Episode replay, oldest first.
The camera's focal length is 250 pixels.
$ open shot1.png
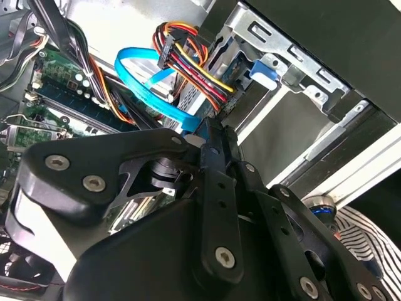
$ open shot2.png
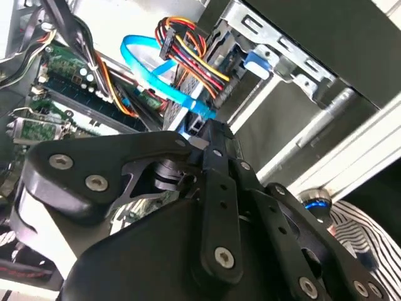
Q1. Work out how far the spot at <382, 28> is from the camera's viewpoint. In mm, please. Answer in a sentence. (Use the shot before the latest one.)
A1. It's roughly 117 millimetres from the lens.

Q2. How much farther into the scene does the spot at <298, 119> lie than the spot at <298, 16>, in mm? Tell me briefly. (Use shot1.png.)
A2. About 109 millimetres further away.

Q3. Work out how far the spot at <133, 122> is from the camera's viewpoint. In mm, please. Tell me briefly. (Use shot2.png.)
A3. About 324 millimetres.

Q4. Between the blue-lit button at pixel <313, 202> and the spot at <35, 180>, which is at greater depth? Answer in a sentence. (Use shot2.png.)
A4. The blue-lit button at pixel <313, 202> is more distant.

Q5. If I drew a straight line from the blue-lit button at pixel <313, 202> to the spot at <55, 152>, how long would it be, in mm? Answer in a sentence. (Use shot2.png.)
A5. It comes to 457 millimetres.

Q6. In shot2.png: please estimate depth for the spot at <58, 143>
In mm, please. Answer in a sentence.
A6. That's 77 millimetres.

